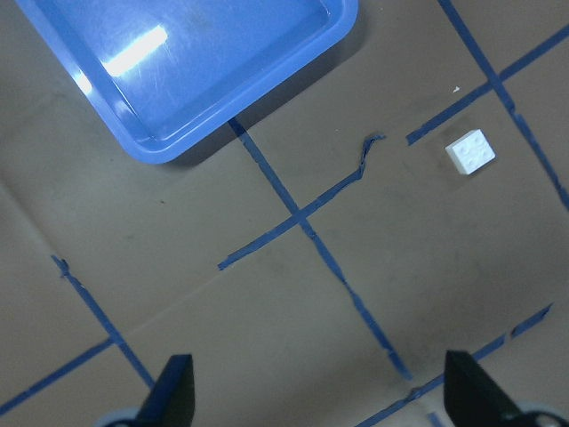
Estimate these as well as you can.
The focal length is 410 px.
in the cam frame, jaws up or down toward the blue tray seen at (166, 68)
Answer:
up
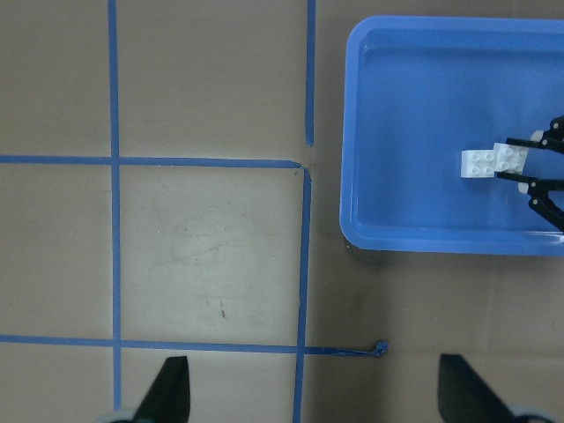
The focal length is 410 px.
in the cam frame, jaws up or down toward the blue tray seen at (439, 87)
Answer:
up
